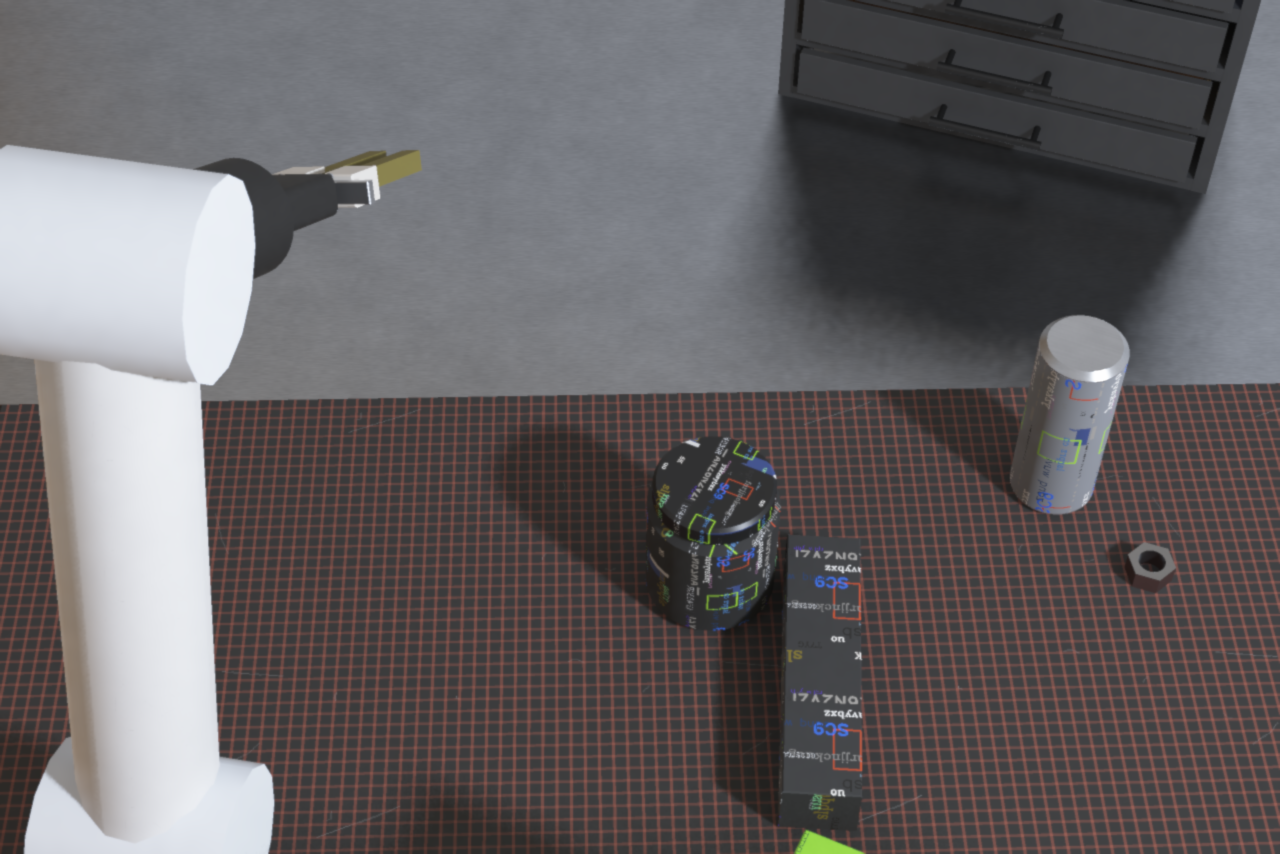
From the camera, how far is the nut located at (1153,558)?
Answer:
Approximately 1.31 m.
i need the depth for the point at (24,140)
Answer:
2.56 m.
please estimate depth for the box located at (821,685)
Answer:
It's roughly 1.21 m from the lens.
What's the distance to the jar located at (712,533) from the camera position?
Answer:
Roughly 1.21 m from the viewpoint.
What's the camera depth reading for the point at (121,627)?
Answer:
The point at (121,627) sits about 0.94 m away.
